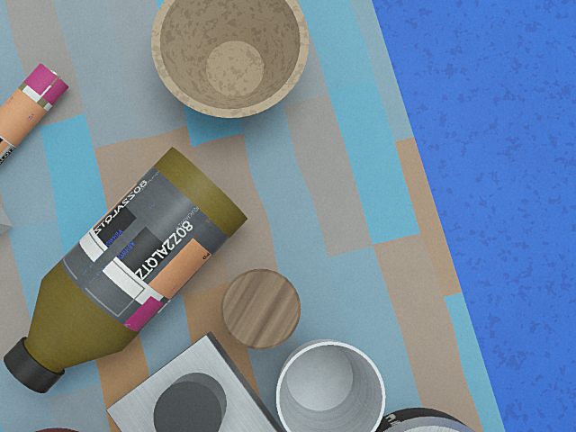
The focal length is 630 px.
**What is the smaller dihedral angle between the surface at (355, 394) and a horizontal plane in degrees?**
approximately 84°

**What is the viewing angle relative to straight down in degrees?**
approximately 7°

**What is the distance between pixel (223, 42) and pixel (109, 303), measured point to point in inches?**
approximately 7.0 inches

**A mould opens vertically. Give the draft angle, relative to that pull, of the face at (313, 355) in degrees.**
approximately 90°

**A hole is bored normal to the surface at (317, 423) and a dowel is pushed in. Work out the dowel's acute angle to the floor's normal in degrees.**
approximately 85°

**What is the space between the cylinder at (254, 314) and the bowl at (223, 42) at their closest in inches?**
approximately 3.3 inches

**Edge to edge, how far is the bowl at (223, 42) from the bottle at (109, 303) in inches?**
approximately 0.9 inches

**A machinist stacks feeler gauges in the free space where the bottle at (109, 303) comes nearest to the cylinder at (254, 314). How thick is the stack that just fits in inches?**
approximately 0.8 inches

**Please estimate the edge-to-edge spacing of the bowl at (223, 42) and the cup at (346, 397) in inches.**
approximately 5.0 inches

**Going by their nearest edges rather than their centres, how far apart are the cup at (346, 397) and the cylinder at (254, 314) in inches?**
approximately 0.3 inches

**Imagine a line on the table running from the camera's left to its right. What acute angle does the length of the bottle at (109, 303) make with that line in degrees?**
approximately 47°

